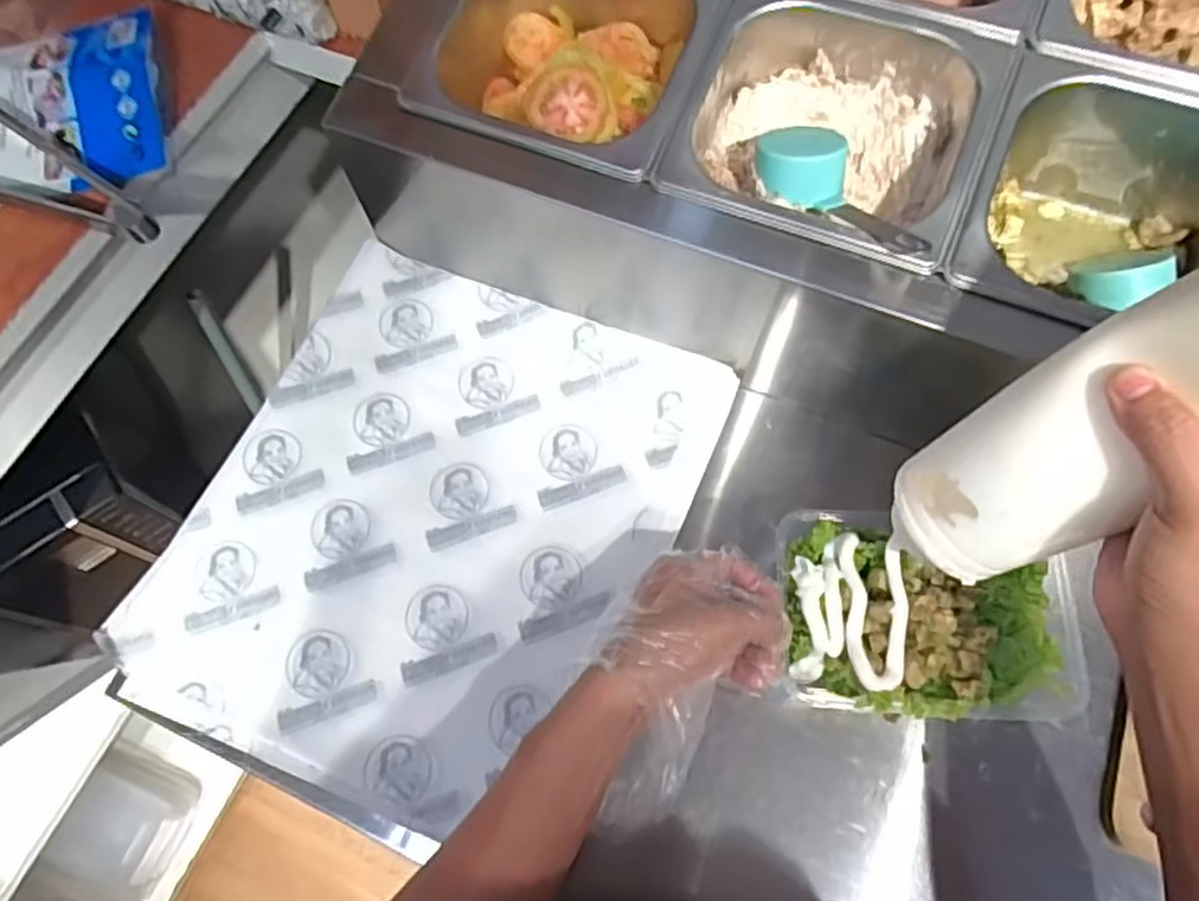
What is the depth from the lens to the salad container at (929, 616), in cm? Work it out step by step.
Opposite edges: (788, 610), (1079, 624)
Actual span parallel to the image plane: about 17.6 cm
Span in the image = sqrt((1079 - 788)^2 + (624 - 610)^2) = 291 px
Focal length: about 760 px
Distance = focal length * actual span / span in the image = 760 * 17.6 / 291 = 46.0 cm
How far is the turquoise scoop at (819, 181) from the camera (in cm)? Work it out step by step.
Opposite edges: (754, 167), (930, 245)
Actual span parallel to the image plane: about 11.4 cm
Span in the image = sqrt((930 - 754)^2 + (245 - 167)^2) = 193 px
Distance = focal length * actual span / span in the image = 760 * 11.4 / 193 = 44.9 cm
